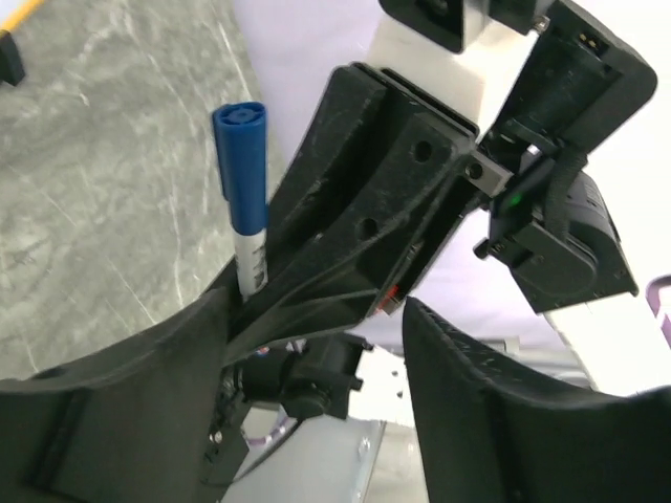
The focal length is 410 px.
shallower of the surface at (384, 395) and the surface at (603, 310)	surface at (603, 310)
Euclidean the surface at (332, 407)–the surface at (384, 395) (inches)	2.1
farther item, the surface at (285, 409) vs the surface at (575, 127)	surface at (285, 409)
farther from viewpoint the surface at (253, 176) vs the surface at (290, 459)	surface at (290, 459)
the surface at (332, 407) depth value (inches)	16.2
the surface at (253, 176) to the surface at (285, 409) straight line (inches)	14.6
